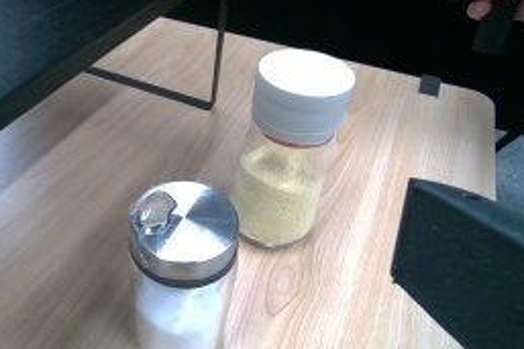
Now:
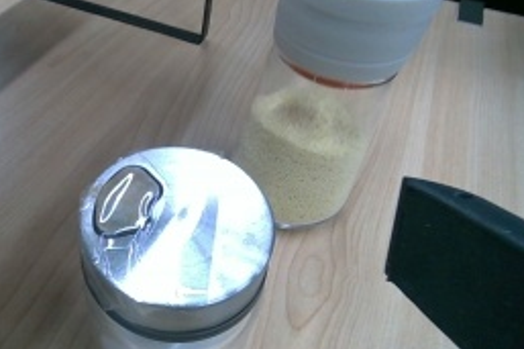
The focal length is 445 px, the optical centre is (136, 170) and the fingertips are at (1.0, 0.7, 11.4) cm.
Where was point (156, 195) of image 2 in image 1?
[173, 207]
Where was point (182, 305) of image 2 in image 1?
[186, 262]
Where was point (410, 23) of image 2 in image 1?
[331, 109]
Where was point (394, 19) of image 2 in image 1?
[319, 107]
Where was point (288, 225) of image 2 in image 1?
[270, 244]
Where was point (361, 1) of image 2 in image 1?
[296, 96]
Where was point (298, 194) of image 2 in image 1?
[273, 221]
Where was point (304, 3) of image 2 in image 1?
[264, 95]
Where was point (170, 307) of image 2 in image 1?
[179, 263]
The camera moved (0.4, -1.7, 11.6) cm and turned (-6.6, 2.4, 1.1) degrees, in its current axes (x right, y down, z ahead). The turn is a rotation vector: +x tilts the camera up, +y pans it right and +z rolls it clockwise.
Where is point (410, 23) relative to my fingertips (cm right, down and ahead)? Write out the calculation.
In image 1: (331, 109)
Lens distortion: small
With the camera's turn undone = (331, 109) rotated by (6.6, -2.4, -1.1) degrees = (312, 54)
Disparity in x = 312 - 410 = -98 px
Pixels from centre = 312 - 136 = 176 px
Depth = (focal length * move right - pixels from centre * move ahead) / disparity = (445 * 0.4 - 176 * 11.6) / (-98) = (178 - 2041.6) / (-98) = -1863.6 / (-98) = 19.0 cm
Right of the camera = (x - centre x) * depth / focal length = (410 - 136) * 19.0 / 445 = 11.7 cm
Down from the camera = (y - centre y) * depth / focal length = (23 - 170) * 19.0 / 445 = -6.3 cm
From the fingertips = (right, down, depth) - fingertips = (11.7, -6.3, 19.0) - (1.0, 0.7, 11.4) = (10.7, -7.0, 7.6) cm
Would the fingertips close on that exact spot? no
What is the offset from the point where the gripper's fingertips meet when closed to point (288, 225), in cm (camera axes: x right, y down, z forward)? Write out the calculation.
In image 1: (270, 244)
Lens distortion: small
With the camera's turn undone = (270, 244) rotated by (6.6, -2.4, -1.1) degrees = (249, 189)
Disparity in x = 249 - 288 = -39 px
Pixels from centre = 249 - 136 = 113 px
Depth = (focal length * move right - pixels from centre * move ahead) / disparity = (445 * 0.4 - 113 * 11.6) / (-39) = (178 - 1310.8) / (-39) = -1132.8 / (-39) = 29.0 cm
Right of the camera = (x - centre x) * depth / focal length = (288 - 136) * 29.0 / 445 = 9.9 cm
Down from the camera = (y - centre y) * depth / focal length = (225 - 170) * 29.0 / 445 = 3.6 cm
From the fingertips = (right, down, depth) - fingertips = (9.9, 3.6, 29.0) - (1.0, 0.7, 11.4) = (8.9, 2.9, 17.6) cm
Would the fingertips close on that exact spot? no
